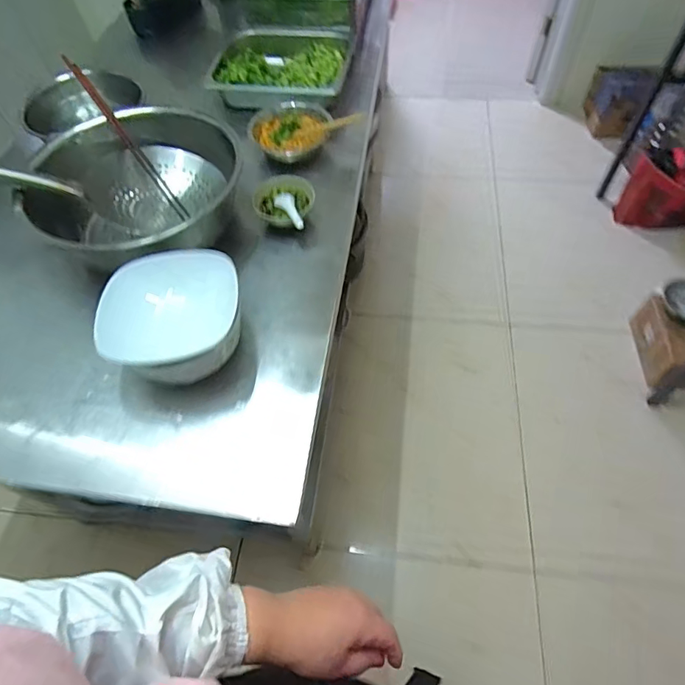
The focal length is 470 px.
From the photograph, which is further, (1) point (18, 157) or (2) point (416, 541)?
(2) point (416, 541)

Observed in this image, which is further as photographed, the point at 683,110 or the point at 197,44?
the point at 683,110

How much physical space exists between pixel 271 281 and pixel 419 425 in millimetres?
800

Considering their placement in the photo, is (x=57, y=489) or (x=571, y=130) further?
(x=571, y=130)

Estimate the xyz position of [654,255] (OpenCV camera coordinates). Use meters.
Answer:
(1.174, -0.329, 1.767)

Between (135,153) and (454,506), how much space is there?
1.112 metres

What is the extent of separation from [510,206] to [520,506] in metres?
1.182

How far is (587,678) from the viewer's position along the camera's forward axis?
1.293 meters

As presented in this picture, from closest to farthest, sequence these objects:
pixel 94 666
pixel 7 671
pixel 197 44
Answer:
1. pixel 7 671
2. pixel 94 666
3. pixel 197 44

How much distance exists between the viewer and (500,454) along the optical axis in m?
1.308

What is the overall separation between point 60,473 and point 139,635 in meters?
0.417

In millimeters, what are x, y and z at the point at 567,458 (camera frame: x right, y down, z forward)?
(678, 350, 1414)

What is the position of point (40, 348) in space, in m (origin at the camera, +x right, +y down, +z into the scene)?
(-0.478, 0.010, 0.742)

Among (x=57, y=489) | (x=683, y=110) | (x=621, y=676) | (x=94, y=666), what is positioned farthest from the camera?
(x=683, y=110)

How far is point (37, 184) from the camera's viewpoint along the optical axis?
76.8 cm

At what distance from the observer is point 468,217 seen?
1938 mm

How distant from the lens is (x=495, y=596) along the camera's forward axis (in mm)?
1143

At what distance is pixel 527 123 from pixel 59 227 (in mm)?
2210

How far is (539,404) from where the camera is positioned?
5.012ft

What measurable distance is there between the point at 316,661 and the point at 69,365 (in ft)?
1.849

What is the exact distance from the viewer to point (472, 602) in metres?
1.129

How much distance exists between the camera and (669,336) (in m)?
1.430

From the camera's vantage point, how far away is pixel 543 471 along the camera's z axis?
144.4cm
